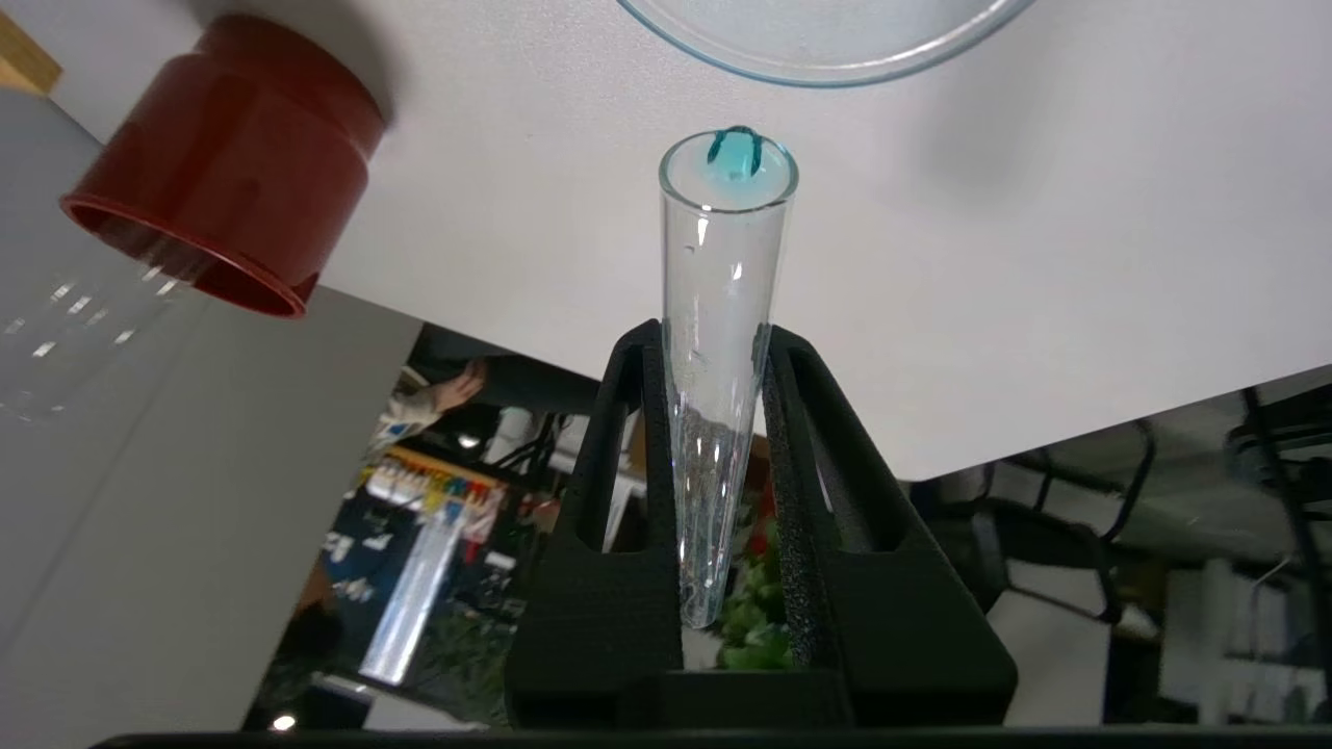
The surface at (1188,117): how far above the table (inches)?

0.0 inches

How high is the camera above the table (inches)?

5.7 inches

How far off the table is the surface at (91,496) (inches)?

8.6 inches

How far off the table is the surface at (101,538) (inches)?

9.7 inches

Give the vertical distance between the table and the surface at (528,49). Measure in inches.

0.0 inches

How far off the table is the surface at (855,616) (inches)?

5.5 inches

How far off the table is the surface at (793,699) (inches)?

5.9 inches

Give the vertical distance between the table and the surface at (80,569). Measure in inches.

10.7 inches

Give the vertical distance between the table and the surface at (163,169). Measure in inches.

2.8 inches

